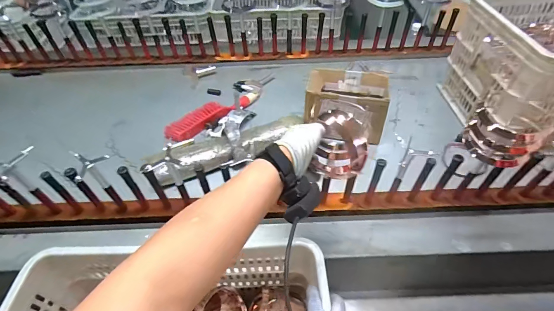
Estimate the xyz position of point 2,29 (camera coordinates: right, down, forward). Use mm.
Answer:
(-894, -410, 1036)

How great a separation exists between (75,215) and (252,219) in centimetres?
56.7

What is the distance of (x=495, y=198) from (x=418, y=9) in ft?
2.136

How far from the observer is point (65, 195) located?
0.688 m

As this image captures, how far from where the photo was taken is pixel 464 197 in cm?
68.4

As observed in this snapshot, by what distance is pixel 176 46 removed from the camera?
1117 mm

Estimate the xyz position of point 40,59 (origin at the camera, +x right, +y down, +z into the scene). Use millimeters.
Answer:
(-903, -368, 1207)

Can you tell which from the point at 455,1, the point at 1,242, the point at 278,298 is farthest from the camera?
the point at 455,1

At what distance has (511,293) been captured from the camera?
68.7 cm

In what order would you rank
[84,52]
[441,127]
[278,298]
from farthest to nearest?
[84,52] > [441,127] > [278,298]

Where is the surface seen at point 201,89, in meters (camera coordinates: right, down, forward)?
(-0.265, -0.232, 1.099)

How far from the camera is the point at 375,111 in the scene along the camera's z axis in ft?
2.555

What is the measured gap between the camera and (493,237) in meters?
0.634

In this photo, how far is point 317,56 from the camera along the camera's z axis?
3.632 feet

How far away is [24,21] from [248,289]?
120.2cm

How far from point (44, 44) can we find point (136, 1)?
379 millimetres

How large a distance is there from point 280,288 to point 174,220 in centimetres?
44.5

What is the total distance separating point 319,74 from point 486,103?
428mm

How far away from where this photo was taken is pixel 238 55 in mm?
1102

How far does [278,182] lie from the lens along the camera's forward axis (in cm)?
38.9

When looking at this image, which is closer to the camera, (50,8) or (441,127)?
(441,127)

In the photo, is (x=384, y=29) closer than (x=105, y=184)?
No

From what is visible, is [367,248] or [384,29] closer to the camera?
[367,248]
